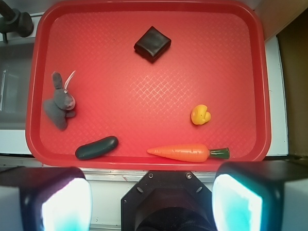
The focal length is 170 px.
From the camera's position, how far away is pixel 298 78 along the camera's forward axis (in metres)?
0.284

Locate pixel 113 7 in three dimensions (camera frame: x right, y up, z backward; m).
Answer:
(-0.076, 0.202, -0.308)

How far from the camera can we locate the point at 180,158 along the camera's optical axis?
27.7 cm

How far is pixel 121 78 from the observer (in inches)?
11.81

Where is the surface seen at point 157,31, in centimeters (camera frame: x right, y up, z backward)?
(0.6, 14.5, -29.2)

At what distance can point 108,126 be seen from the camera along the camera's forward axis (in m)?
0.292

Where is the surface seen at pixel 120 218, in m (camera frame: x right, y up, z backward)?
(-0.057, -0.176, -0.279)

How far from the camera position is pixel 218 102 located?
0.302 m

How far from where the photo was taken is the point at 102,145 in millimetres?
271

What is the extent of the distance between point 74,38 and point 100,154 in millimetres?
218

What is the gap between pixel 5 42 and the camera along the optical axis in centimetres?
30.1

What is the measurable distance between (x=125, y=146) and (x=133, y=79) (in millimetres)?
119

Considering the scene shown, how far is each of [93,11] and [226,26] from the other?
0.835ft

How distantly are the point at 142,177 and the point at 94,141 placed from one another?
102mm

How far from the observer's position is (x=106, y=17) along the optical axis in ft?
1.012

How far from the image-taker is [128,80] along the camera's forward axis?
300 mm

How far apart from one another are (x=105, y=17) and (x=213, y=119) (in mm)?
273
